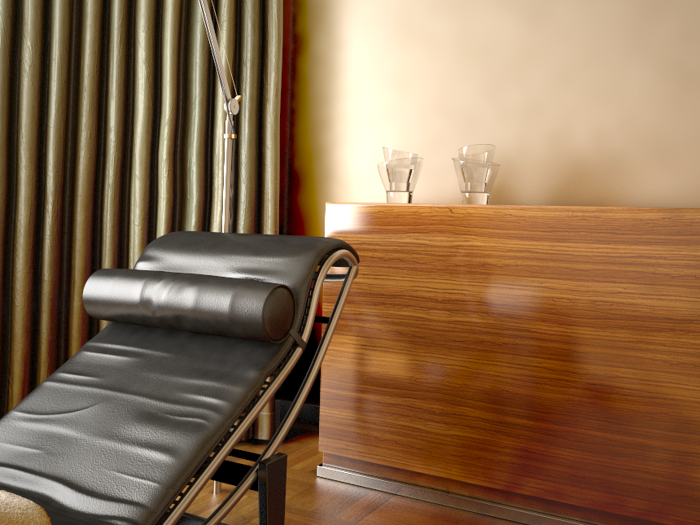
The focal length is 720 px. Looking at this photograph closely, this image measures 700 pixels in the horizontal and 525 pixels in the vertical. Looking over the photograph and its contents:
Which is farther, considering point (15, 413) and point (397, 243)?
point (397, 243)

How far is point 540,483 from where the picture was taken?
6.73 feet

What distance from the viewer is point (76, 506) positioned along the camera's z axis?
136 cm

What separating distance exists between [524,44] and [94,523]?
6.48 ft

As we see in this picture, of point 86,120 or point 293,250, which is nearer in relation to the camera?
point 293,250

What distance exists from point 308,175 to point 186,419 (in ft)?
5.17

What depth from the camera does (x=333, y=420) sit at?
2.38 m

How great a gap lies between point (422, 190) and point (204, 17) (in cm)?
102

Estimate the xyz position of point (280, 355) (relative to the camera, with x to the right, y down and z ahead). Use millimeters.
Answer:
(-153, 203, 1617)

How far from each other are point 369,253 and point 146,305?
0.79 metres

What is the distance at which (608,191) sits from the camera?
2.33 m

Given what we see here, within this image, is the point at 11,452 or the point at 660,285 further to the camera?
the point at 660,285

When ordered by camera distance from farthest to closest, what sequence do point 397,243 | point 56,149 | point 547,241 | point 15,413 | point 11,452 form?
point 56,149 > point 397,243 > point 547,241 > point 15,413 > point 11,452

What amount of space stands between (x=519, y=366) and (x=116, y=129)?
5.34 ft

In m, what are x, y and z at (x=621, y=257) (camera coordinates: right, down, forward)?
(0.72, -0.01, 1.91)

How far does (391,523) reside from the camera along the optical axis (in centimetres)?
208

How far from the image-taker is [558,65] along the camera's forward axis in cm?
239

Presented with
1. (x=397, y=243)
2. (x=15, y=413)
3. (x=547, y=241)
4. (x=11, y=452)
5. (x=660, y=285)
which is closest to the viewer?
(x=11, y=452)

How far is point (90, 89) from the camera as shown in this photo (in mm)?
2556

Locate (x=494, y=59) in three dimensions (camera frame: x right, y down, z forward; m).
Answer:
(0.52, -0.72, 2.50)

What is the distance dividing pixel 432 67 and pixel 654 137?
2.71ft

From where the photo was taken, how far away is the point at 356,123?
2789mm

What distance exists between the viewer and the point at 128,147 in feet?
8.83
